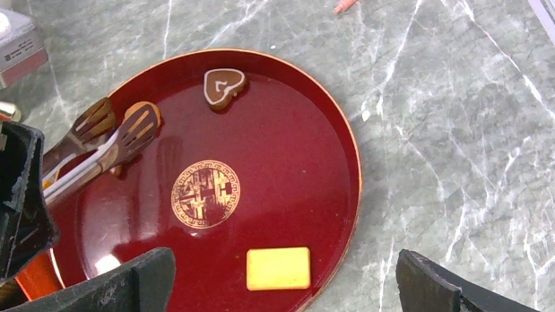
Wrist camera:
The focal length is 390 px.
Hey, quick question: would the heart cookie be narrow enough for the gripper if the fingers open to 1.1 in? no
Is the yellow rectangle narrow enough to fit between fingers that open to 3 in? yes
Toward the heart cookie in the image: is the yellow rectangle moved up or down? up
